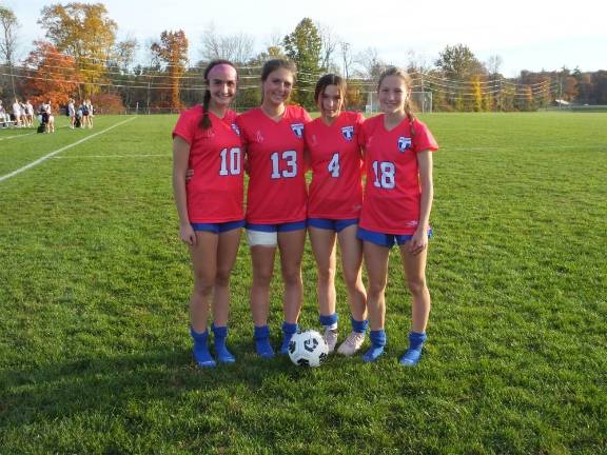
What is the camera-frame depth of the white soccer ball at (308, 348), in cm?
352.5
